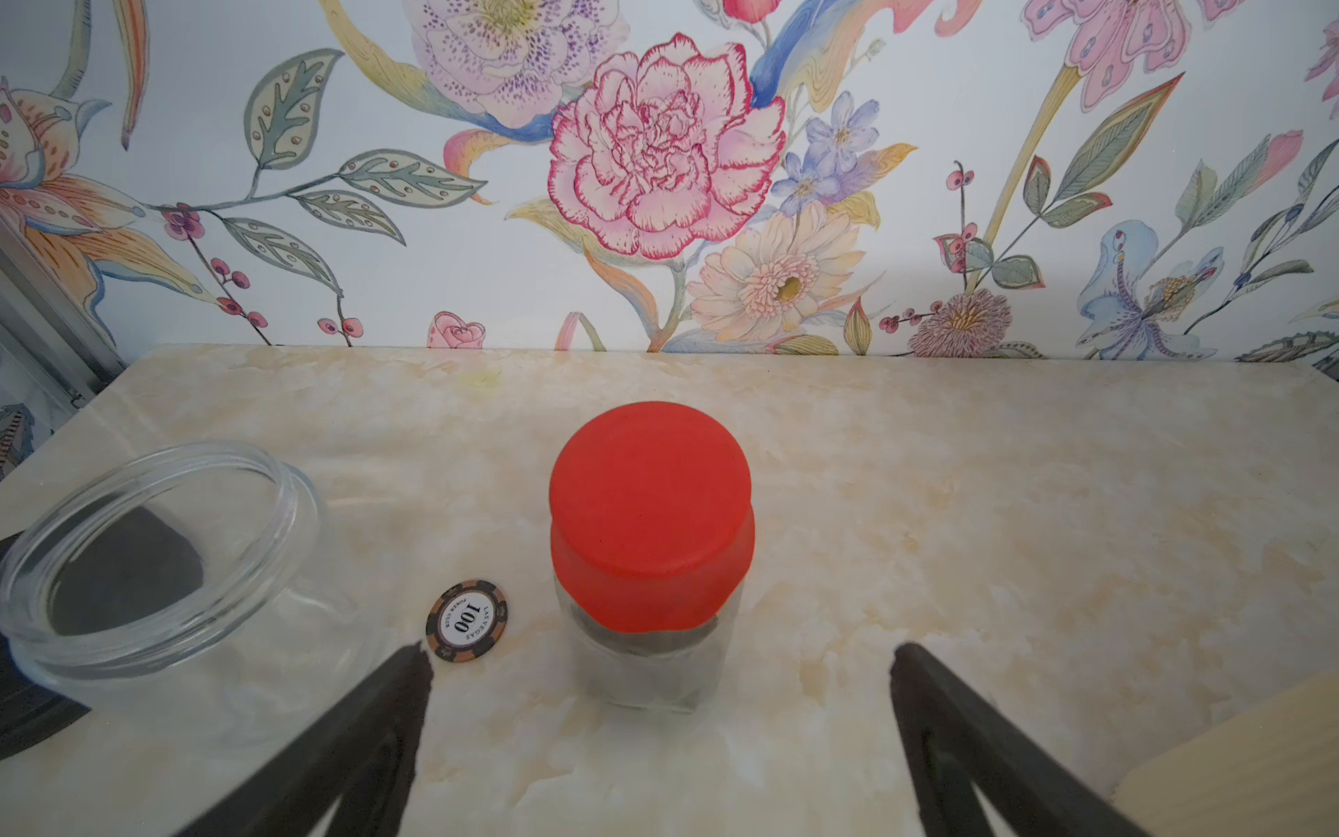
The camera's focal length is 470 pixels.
[request] If this scene were split into depth-ordered layers for compositing, would the layer for the red-capped jar sit above the layer for the poker chip at (468, 621)?
[reply] yes
[request] With depth measured from the camera, does `depth(the red-capped jar) > depth(the poker chip at (468, 621))` hold?
[reply] no
[request] Is the poker chip at (468, 621) closer to the right or left edge of the photo?
[reply] left
